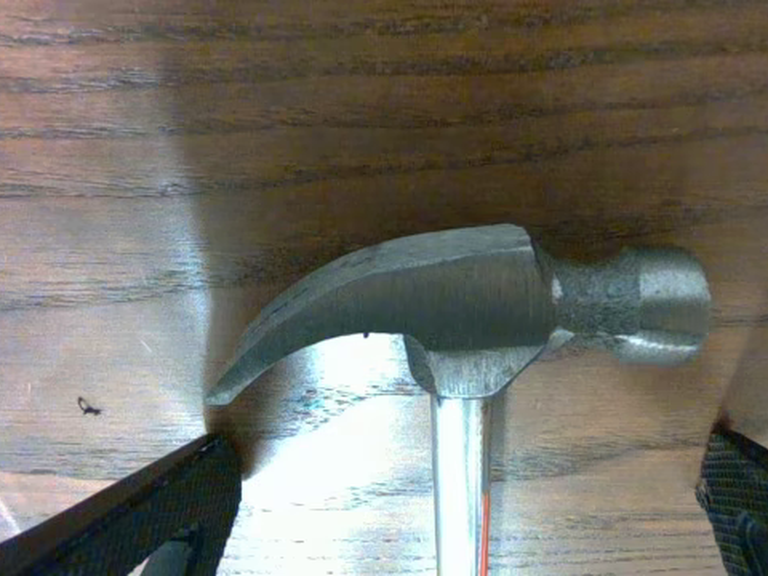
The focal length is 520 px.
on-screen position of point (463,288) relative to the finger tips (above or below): Above.
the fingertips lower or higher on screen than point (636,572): Higher.
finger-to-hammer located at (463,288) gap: 46 millimetres.
